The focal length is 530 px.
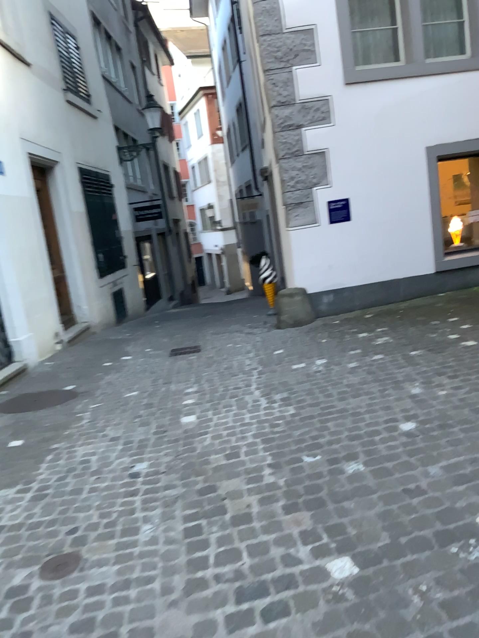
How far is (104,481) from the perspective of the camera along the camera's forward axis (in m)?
2.90

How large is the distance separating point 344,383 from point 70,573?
233 centimetres

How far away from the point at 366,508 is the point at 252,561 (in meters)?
0.53

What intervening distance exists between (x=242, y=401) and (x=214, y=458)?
98cm

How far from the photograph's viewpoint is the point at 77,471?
3088 millimetres

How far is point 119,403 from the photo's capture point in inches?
172

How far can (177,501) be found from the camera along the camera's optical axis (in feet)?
8.40

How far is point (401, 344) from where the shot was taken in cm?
463

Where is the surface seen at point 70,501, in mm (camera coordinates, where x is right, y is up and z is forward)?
(-863, -969, 2721)

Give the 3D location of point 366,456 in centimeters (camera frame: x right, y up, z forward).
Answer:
(64, -72, 265)

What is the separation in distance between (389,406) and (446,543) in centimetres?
140

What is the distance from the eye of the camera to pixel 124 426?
3789 millimetres

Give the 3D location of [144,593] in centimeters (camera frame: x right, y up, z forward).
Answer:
(-34, -102, 192)

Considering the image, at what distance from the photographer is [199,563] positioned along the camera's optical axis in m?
2.05

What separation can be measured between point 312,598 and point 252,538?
439 mm

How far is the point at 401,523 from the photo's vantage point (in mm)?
2043

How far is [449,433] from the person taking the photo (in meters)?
2.68
